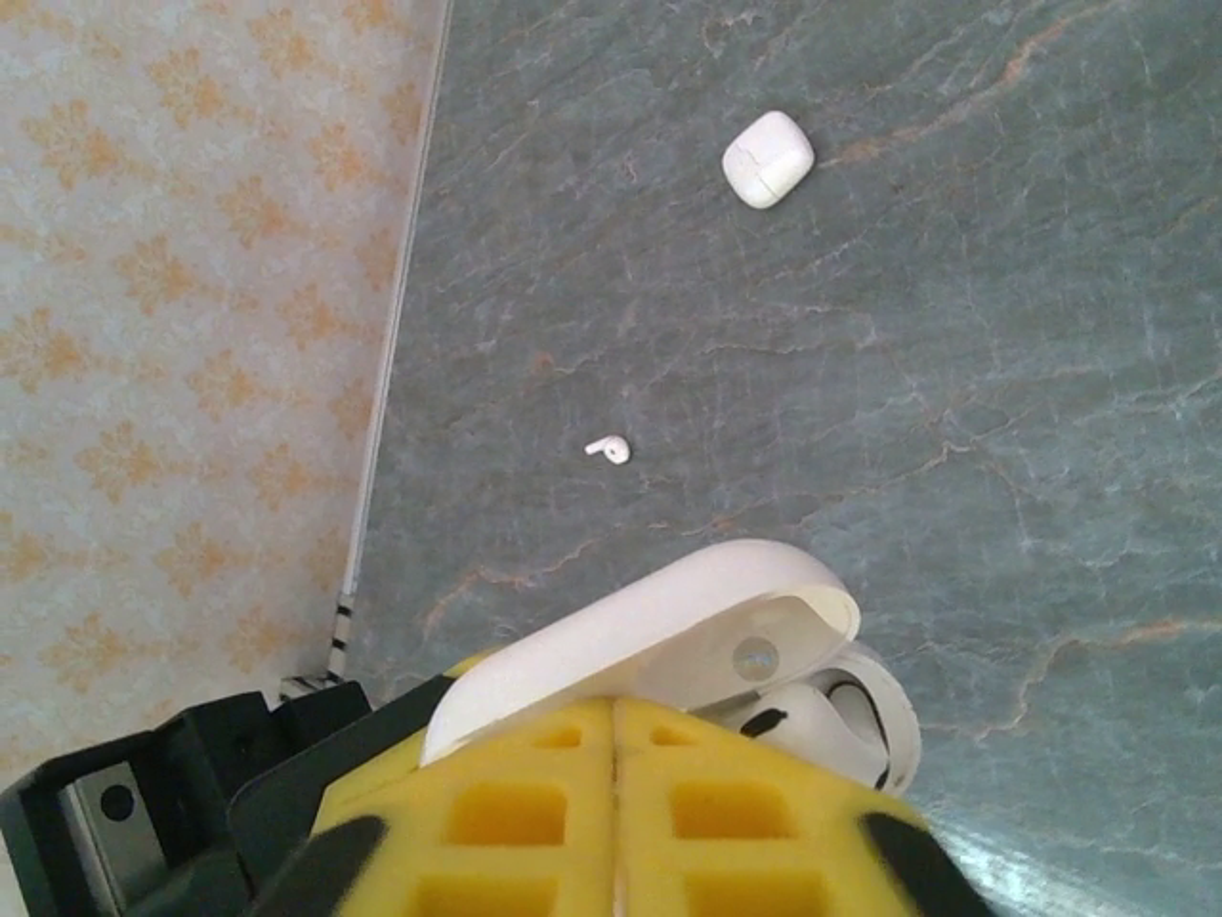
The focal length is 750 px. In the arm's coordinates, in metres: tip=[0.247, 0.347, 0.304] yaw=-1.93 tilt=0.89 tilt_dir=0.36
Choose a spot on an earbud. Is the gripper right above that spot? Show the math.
Earbud: at (829, 730)
Spot straight below the gripper: (1049, 624)
Gap right in the image: about 0.021 m (as if seen from straight overhead; perspective puts the point's pixel left of the landing spot)
Gap up in the image: about 0.000 m
Image right, in the arm's axes = (cos(yaw), sin(yaw)) = (cos(-1.93), sin(-1.93)) = (-0.352, -0.936)
Image up, in the arm's axes = (-sin(yaw), cos(yaw)) = (0.936, -0.352)
Move = gap right * image right + gap up * image up = 0.021 * (-0.352, -0.936) + 0.000 * (0.936, -0.352) = (-0.007, -0.020) m
Target = tip + move = (0.247, 0.347) + (-0.007, -0.020) = (0.240, 0.327) m
Length of the move = sqrt((-0.007)^2 + (-0.020)^2) = 0.021 m
Lined up (within 0.02 m)? 0.021 >= 0.02, so no
